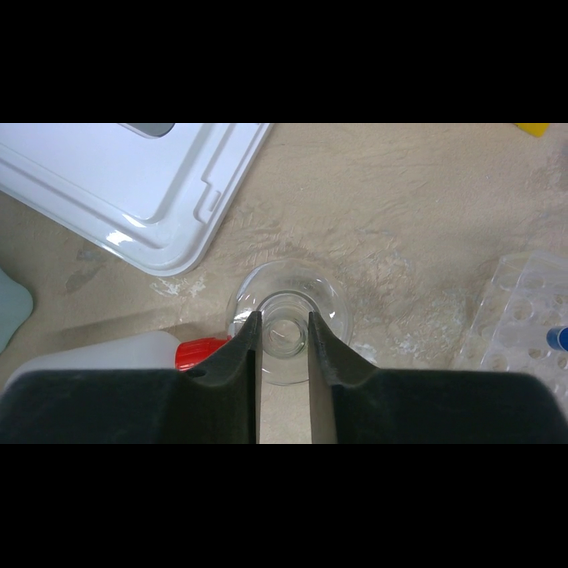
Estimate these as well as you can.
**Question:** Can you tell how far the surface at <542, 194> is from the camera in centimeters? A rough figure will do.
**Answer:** 21 centimetres

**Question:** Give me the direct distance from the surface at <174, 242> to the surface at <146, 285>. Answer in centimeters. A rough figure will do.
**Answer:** 5 centimetres

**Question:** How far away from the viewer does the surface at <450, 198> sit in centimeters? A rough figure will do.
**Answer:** 22 centimetres

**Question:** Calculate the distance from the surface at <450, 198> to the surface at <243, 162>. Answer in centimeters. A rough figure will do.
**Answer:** 16 centimetres

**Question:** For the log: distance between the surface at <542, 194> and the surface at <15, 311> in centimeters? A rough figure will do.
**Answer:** 40 centimetres

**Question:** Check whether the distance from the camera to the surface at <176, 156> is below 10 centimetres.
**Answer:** no

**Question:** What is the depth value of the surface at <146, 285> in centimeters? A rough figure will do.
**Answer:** 23 centimetres

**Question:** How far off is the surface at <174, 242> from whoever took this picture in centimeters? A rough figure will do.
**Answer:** 22 centimetres

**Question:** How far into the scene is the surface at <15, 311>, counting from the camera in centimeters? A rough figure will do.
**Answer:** 22 centimetres

